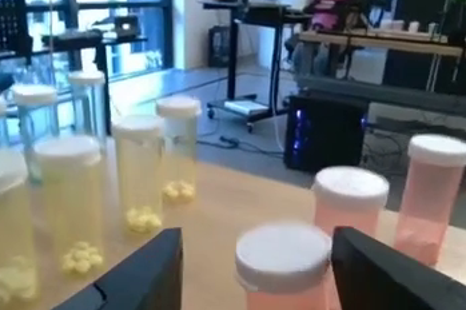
The lateral shift required before the jaws line up with the pink-red bottle near [350, 190] is 3.4 centimeters to the right.
Ignoring sideways offset, the pink bottle near [438, 154] is ahead of the fingertips along the gripper's axis by 8.9 centimeters.
The lateral move that lines the hand up with the pink bottle near [438, 154] is 8.6 centimeters to the right.
